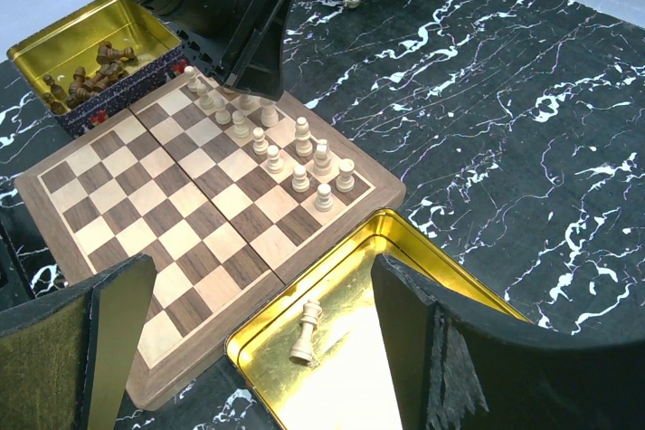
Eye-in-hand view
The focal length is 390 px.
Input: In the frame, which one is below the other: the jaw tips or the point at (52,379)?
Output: The point at (52,379) appears below the jaw tips in the frame.
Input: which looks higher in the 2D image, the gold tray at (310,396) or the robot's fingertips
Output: The robot's fingertips are higher in the 2D image.
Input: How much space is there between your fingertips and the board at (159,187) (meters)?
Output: Around 0.263 meters, I'd say.
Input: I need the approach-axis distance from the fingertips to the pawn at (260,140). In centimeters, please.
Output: Looks like 21.9 centimeters.
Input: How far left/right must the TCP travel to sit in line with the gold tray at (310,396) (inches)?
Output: It comes to 1.2 inches to the right.
